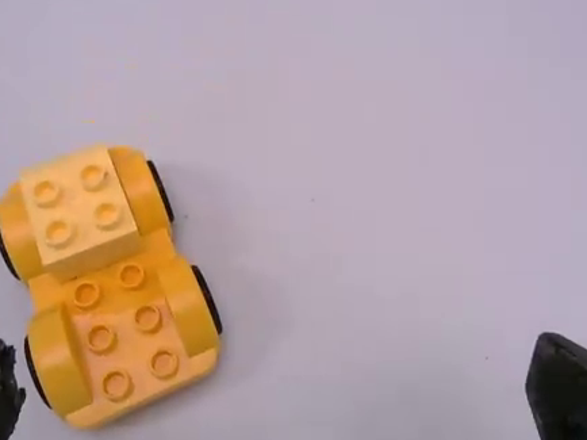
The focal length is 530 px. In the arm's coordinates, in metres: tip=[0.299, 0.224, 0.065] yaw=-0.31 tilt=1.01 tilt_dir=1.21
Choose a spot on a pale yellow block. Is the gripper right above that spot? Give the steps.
Pale yellow block: at (80, 211)
Going straight down, the gripper lands at: (252, 431)
Error right in the picture ≈ -0.060 m
Error up in the picture ≈ 0.063 m
Picture right, in the arm's axes = (cos(yaw), sin(yaw)) = (cos(-0.31), sin(-0.31)) = (0.952, -0.305)
Picture up, in the arm's axes = (-sin(yaw), cos(yaw)) = (0.305, 0.952)
Move = error right × picture right + error up × picture up = -0.060 × (0.952, -0.305) + 0.063 × (0.305, 0.952) = (-0.038, 0.078) m
Target = tip + move = (0.299, 0.224) + (-0.038, 0.078) = (0.261, 0.302) m
Length of the move = √((-0.038)² + 0.078²) = 0.087 m
Lined up (within 0.02 m)? 0.087 ≥ 0.02, so no
